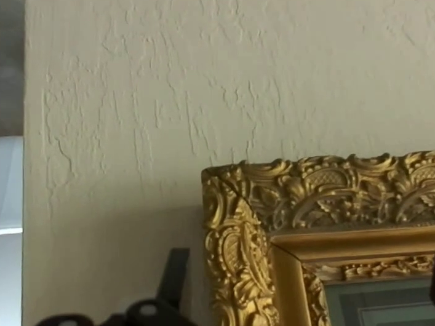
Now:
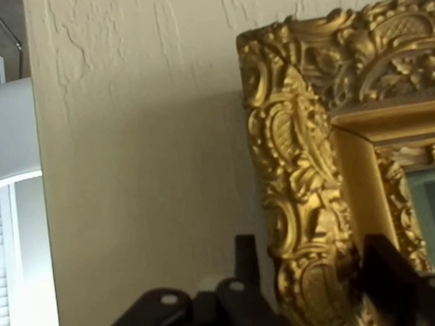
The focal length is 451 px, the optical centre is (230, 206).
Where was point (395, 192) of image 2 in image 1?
[315, 302]
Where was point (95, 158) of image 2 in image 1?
[70, 252]
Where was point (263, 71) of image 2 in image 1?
[220, 200]
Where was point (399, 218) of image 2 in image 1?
[317, 323]
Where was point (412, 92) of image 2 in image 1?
[332, 224]
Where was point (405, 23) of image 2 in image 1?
[328, 175]
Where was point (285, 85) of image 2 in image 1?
[236, 213]
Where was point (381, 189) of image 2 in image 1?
[305, 298]
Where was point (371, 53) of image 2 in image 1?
[302, 194]
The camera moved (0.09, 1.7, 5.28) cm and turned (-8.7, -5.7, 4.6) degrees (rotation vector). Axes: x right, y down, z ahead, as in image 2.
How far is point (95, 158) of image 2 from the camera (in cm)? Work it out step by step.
Match in image 1: (70, 252)
Lens distortion: small
Corrected for the turn = (70, 252) rotated by (8.7, 5.7, -4.6) degrees = (121, 193)
Parallax in y = 193 − 158 = 35 px
Pixels from centre = 193 − 206 = -13 px
Depth = (focal length × move down − pixels from centre × move ahead) / parallax = (451 × 1.7 − (-13) × 5.28) / 35 = (766.7 − (-68.64)) / 35 = 835.34 / 35 = 23.9 cm
